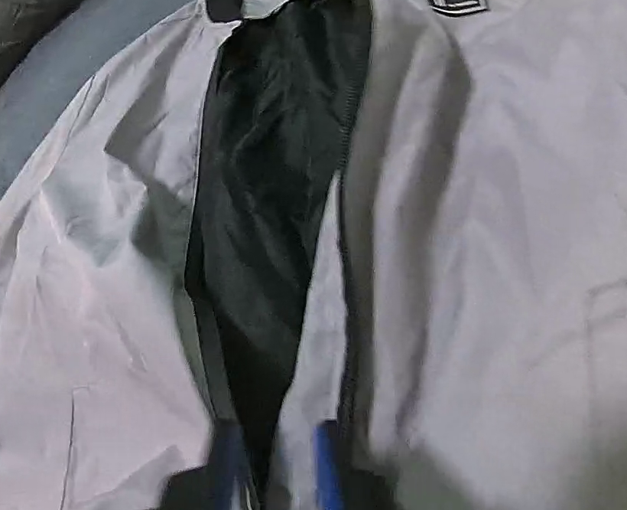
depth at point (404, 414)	15.9 centimeters
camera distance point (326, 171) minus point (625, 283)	8.7 centimeters
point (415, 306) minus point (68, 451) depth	-4.3 centimeters
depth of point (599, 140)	17.5 centimeters
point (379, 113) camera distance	19.2 centimeters
